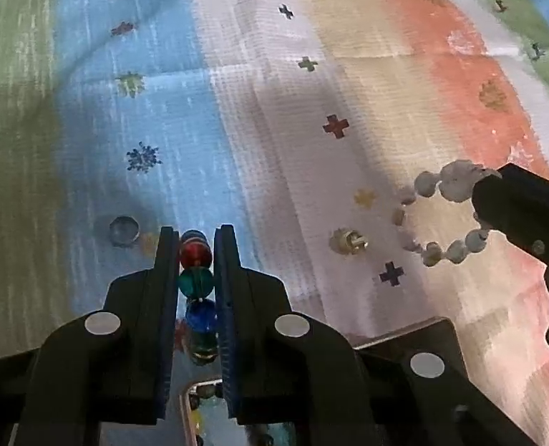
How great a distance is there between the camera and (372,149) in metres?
0.324

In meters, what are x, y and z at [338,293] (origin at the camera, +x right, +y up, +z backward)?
(0.041, -0.046, -0.280)

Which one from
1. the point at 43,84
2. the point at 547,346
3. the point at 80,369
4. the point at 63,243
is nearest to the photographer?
the point at 80,369

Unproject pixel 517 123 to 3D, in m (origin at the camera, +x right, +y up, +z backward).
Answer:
(0.248, 0.085, -0.386)

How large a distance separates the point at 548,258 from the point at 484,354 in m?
0.190

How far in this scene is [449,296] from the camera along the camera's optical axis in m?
0.295

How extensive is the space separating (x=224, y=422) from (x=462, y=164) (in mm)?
177

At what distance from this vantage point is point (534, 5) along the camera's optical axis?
0.501 metres

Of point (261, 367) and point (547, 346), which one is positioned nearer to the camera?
point (261, 367)

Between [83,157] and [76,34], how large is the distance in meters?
0.113

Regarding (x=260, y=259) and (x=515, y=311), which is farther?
(x=515, y=311)

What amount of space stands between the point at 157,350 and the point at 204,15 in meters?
0.320

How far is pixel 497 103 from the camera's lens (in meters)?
0.386

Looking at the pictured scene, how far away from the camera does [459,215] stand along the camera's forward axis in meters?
0.323

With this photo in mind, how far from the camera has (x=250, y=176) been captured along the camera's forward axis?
29.2 cm

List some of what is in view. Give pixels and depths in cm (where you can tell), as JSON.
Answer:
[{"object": "small silver ring", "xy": [125, 230]}, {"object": "multicoloured bead bracelet", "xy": [197, 277]}, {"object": "gold ring", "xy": [348, 238]}, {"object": "striped cloth", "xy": [115, 6], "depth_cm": 31.7}]

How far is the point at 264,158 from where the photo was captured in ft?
0.982

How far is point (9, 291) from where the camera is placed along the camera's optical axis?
0.224 m
